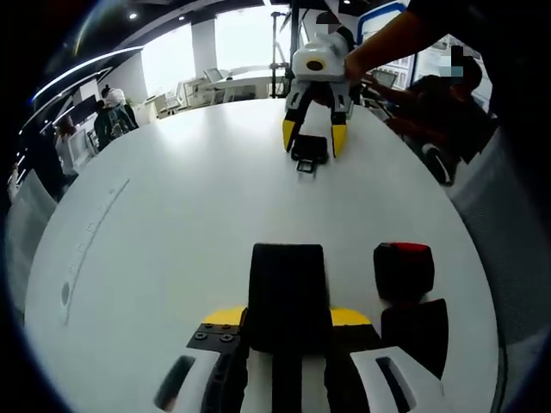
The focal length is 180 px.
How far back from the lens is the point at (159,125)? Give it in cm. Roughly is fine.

~46 centimetres

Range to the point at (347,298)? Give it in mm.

~131 millimetres

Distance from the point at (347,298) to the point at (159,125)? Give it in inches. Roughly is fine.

~28 inches

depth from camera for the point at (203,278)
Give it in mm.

~143 millimetres

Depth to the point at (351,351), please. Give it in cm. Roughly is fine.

~6 centimetres

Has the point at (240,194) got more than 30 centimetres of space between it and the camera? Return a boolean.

false

